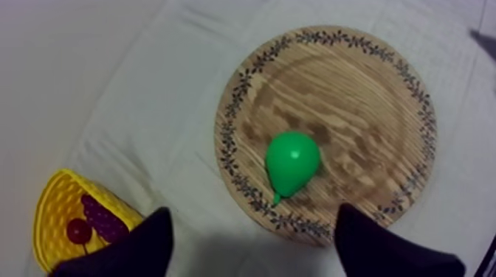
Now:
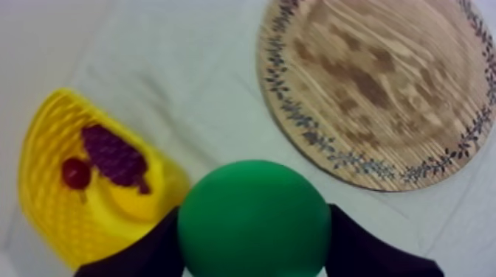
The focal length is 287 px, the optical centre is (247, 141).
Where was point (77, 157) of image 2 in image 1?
[80, 218]
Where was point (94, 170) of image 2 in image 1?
[94, 229]
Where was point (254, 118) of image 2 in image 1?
[213, 190]
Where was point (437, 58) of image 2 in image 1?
[372, 125]
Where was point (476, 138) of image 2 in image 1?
[410, 194]
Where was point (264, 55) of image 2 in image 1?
[219, 138]
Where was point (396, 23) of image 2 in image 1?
[332, 97]
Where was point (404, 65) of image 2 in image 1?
[339, 136]
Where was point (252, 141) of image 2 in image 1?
[213, 208]
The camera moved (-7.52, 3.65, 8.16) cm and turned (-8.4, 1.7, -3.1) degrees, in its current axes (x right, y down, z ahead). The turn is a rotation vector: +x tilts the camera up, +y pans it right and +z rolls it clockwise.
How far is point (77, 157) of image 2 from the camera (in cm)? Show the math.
Same point in image 1: (80, 218)
Lens distortion: too large to triangulate
Estimated depth ~ 36.8 cm
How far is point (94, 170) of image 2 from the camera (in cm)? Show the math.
Same point in image 1: (94, 229)
Lens distortion: too large to triangulate
Estimated depth ~ 37.3 cm
